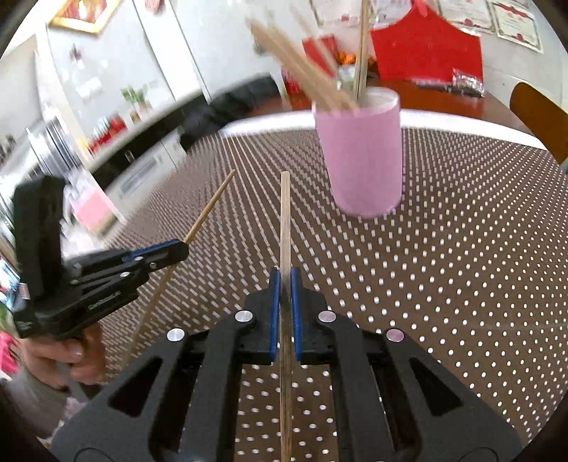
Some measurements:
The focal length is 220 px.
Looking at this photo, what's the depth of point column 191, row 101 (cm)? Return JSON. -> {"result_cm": 112.7}
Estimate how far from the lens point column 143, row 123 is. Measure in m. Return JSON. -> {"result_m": 0.911}
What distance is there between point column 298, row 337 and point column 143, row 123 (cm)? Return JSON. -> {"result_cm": 126.3}
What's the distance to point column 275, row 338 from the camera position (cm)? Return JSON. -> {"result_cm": 6.8}
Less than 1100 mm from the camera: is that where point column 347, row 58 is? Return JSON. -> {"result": true}
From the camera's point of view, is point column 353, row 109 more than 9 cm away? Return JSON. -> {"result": true}
